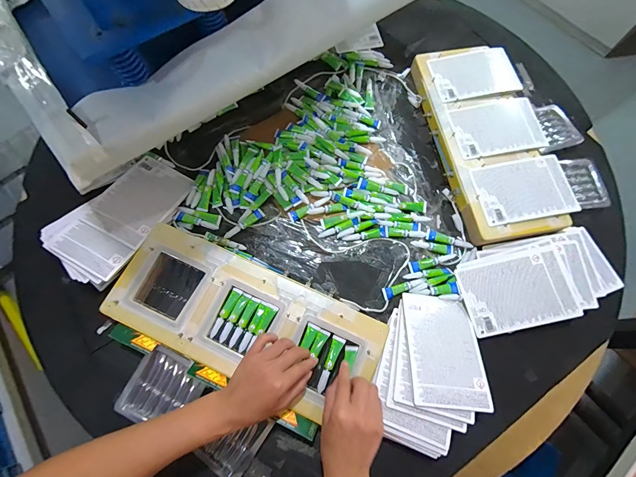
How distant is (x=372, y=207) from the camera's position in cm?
57.1

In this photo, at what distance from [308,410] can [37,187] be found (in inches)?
24.94

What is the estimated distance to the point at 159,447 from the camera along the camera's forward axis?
0.347 m

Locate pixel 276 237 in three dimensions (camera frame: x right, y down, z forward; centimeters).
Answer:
(-7.6, -0.2, 56.2)

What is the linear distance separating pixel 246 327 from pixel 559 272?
0.524m

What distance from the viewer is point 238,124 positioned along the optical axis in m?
0.635

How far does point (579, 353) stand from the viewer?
50.3 centimetres

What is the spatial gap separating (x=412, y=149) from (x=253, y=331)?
463 millimetres

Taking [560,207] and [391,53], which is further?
[391,53]

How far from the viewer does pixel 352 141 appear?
1.998ft

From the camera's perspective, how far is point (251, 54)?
47.3 centimetres

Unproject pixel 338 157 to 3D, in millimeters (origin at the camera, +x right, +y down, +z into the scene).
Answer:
(39, -154, 587)

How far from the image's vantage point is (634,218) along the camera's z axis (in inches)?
64.19

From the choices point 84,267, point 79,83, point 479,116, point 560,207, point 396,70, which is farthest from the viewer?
point 396,70

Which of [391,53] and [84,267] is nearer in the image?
[84,267]

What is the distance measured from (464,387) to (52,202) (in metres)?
0.764

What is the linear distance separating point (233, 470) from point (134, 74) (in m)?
0.591

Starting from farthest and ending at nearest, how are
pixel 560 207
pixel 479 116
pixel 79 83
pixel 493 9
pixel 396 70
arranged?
pixel 493 9 > pixel 396 70 > pixel 479 116 > pixel 560 207 > pixel 79 83

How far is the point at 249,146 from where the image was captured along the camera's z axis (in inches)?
23.79

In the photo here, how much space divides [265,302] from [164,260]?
185mm

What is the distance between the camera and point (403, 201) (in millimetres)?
575

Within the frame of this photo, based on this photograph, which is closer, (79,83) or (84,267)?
(79,83)

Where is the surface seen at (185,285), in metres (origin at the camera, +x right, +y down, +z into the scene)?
(-0.217, 0.077, 0.500)
